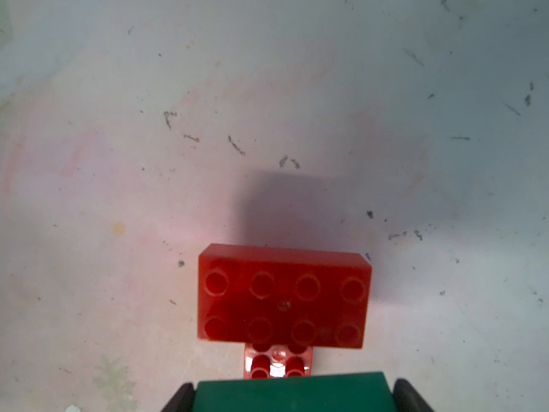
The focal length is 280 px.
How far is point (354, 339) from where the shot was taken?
0.337ft

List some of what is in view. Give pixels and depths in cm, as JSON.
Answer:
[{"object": "green lego brick", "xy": [290, 410], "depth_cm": 7.3}]

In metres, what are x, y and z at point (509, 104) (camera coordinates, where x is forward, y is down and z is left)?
(0.127, -0.042, -0.106)

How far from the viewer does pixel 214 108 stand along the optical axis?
0.430ft

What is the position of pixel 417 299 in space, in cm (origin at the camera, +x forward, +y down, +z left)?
(14.1, 4.6, -7.5)

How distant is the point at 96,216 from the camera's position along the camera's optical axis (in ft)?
0.46

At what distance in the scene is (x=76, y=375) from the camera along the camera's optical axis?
0.15m

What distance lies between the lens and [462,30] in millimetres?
124

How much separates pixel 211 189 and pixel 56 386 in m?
0.14

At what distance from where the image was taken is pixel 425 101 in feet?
0.42

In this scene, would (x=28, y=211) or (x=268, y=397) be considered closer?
(x=268, y=397)

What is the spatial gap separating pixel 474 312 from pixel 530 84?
0.10 m

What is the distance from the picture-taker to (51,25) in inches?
5.05

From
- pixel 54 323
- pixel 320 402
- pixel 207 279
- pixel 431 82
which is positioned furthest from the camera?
pixel 54 323

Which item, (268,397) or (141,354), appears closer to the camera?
(268,397)

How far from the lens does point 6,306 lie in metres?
0.15

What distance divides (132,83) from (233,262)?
8.8cm

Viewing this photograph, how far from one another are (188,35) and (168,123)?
0.114 feet
